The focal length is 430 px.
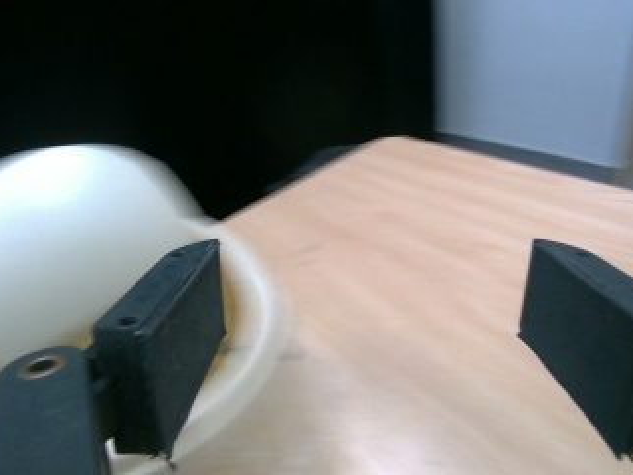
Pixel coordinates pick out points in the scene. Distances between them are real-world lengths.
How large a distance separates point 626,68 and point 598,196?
3.609ft

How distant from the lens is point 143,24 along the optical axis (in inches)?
46.57

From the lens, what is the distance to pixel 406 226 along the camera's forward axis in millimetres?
476

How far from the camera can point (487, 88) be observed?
160.6cm

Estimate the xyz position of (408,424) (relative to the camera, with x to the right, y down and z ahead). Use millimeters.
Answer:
(62, 126, 287)

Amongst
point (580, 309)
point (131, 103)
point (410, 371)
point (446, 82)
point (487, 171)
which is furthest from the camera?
point (446, 82)

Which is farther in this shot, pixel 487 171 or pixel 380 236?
pixel 487 171

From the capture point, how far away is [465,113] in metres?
1.737

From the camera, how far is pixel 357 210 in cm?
52.8

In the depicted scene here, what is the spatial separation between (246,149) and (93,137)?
1.525ft

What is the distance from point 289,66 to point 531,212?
119.6 cm

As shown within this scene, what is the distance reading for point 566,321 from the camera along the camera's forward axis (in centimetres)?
8.2

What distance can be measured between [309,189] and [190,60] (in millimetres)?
895

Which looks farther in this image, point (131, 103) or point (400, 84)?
point (400, 84)

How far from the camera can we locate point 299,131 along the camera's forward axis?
1566 mm

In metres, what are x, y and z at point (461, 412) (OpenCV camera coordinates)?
(0.098, 0.118, 0.284)

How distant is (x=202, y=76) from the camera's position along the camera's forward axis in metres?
1.317

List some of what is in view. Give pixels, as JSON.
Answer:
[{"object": "bowl", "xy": [58, 246]}]
